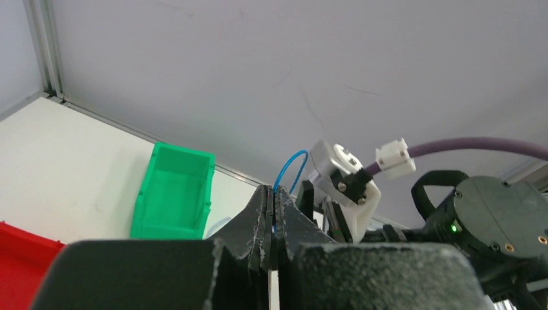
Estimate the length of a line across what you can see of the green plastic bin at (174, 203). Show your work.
Real span ≈ 12.0 cm
Opposite edges: (140, 188), (210, 203)
Span in pixels = sqrt((210 - 140)^2 + (203 - 188)^2) = 72 px
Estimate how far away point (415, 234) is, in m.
0.231
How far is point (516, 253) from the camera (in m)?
0.168
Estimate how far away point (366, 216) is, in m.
0.198
